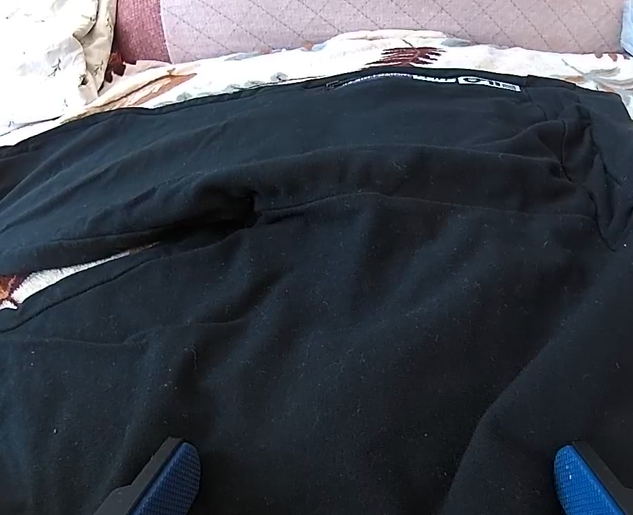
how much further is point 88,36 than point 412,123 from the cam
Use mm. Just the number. 219
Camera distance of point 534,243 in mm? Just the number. 148
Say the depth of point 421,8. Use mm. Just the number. 429
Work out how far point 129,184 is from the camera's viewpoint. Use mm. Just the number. 238
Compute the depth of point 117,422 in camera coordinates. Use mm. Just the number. 120
